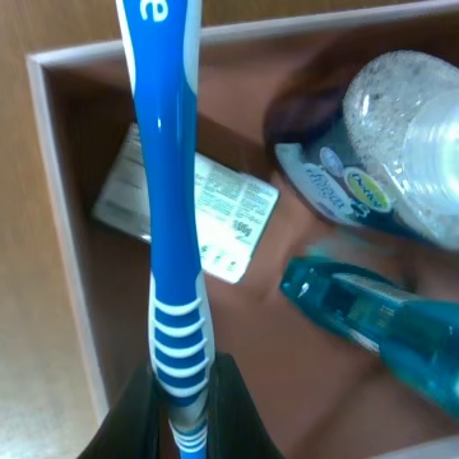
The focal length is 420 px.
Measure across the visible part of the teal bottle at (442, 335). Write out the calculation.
Physical span ≈ 3.3 cm
Opposite edges: (422, 392), (454, 304)
Span in pixels = sqrt((454 - 422)^2 + (392 - 304)^2) = 94 px
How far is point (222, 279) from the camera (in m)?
0.25
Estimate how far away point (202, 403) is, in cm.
8.5
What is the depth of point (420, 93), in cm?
14.3
